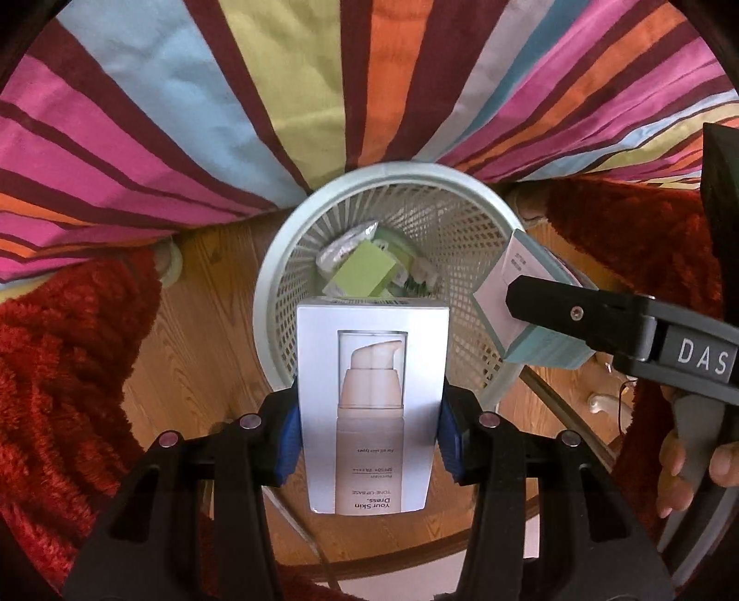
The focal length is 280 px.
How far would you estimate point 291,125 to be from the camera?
0.098 m

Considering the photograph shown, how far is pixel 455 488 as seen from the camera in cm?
58.2

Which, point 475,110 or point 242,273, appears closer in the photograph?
point 475,110

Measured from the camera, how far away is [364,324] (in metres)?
0.083

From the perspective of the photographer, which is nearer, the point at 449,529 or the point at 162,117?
the point at 162,117

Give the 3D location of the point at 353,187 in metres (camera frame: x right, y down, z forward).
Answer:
(-0.011, -0.078, 0.187)

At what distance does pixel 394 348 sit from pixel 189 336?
0.446 meters

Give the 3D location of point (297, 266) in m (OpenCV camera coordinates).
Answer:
(-0.065, -0.030, 0.247)

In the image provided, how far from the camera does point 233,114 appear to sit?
7.8 centimetres

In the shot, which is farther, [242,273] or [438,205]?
[242,273]

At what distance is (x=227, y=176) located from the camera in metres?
0.125

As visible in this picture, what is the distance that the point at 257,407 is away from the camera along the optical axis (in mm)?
452

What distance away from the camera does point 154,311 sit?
0.253m

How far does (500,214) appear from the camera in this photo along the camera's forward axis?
0.211m

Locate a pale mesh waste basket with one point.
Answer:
[277, 259]

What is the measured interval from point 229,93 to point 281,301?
0.174 metres

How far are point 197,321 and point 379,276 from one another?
309 mm

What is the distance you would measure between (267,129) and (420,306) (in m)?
0.092
